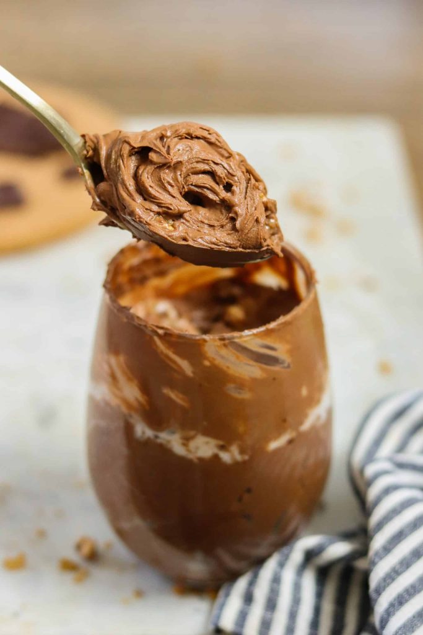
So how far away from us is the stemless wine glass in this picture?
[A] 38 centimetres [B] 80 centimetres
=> A
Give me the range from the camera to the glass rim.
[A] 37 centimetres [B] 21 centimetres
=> A
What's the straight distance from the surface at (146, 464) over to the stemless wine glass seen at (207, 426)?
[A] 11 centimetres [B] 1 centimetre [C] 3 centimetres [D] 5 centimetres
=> C
